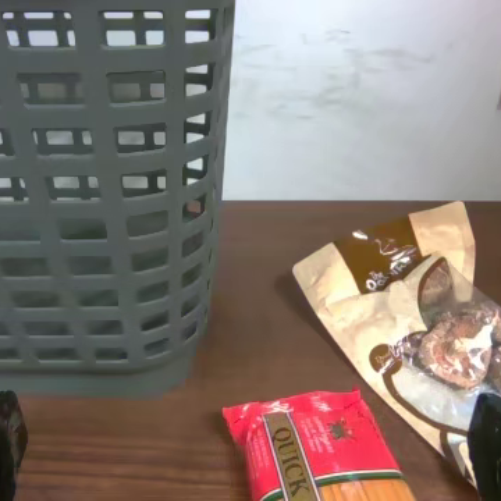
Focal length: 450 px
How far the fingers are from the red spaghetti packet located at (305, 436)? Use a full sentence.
The gap from the gripper tips to the red spaghetti packet located at (305, 436) is around 17.6 centimetres.
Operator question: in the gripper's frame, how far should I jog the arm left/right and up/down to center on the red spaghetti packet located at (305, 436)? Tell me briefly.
Move the gripper 3.2 centimetres right and 12.9 centimetres down.
